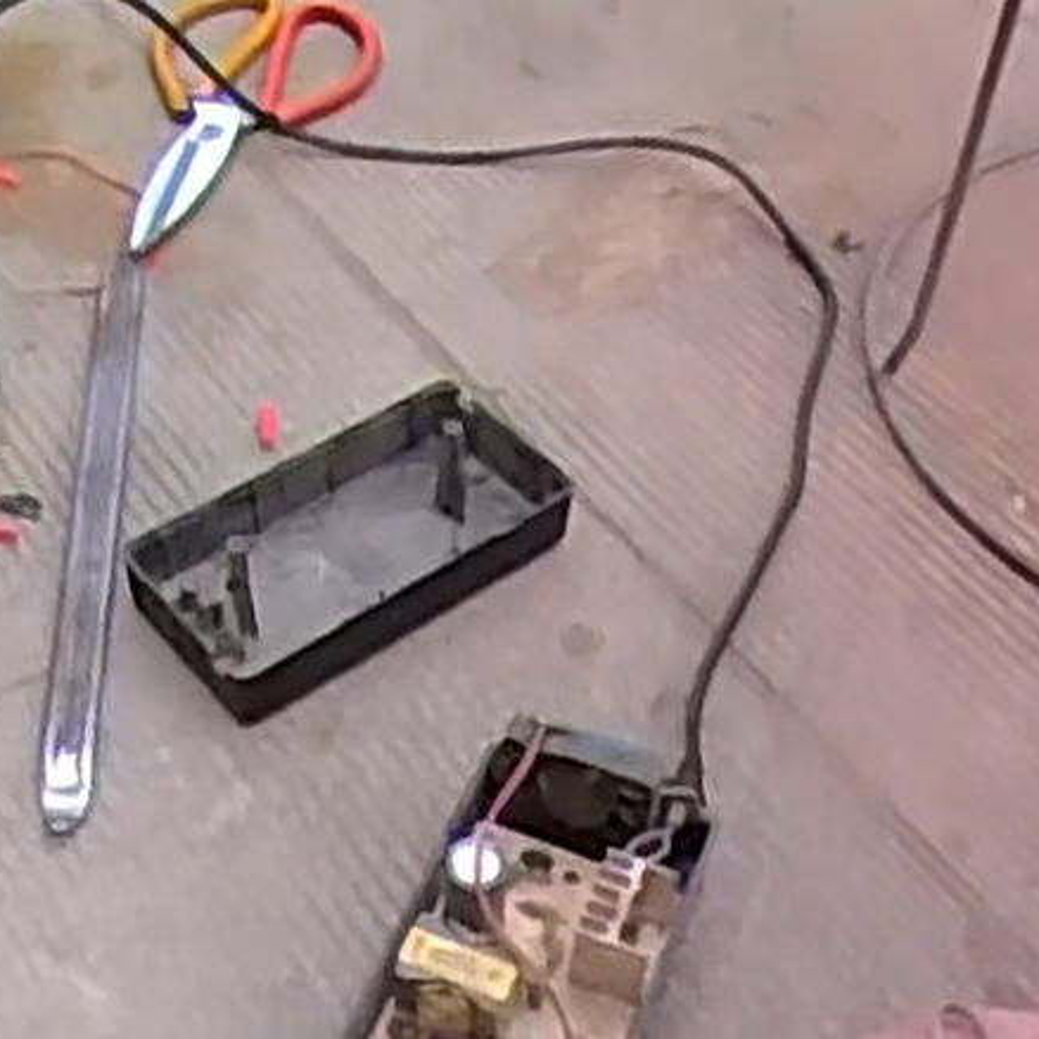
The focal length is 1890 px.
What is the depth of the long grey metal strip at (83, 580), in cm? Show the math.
Edge pixels: (124, 252), (61, 836)
Physical size ≈ 22.0 cm
Size in the image = √((124 - 61)² + (836 - 252)²) = 587 px
Depth = focal length × physical size / size in the image = 1890 × 22.0 / 587 = 70.8 cm
